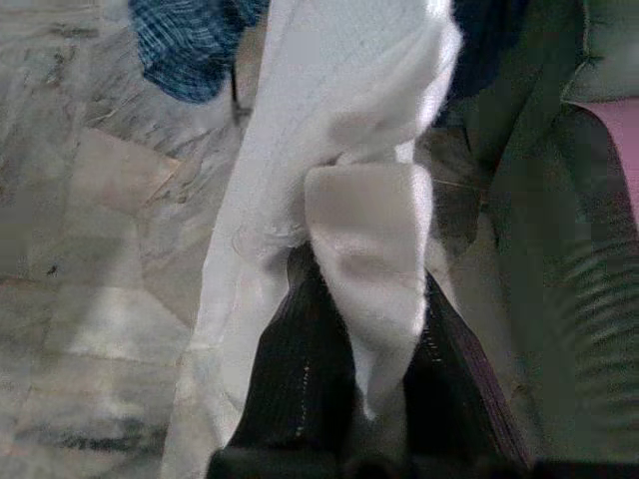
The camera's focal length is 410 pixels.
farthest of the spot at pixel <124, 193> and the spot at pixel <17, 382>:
The spot at pixel <124, 193>
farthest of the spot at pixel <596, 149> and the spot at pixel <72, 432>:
The spot at pixel <72, 432>
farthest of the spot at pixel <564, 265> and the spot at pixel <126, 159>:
The spot at pixel <126, 159>
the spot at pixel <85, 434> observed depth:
69.7 cm
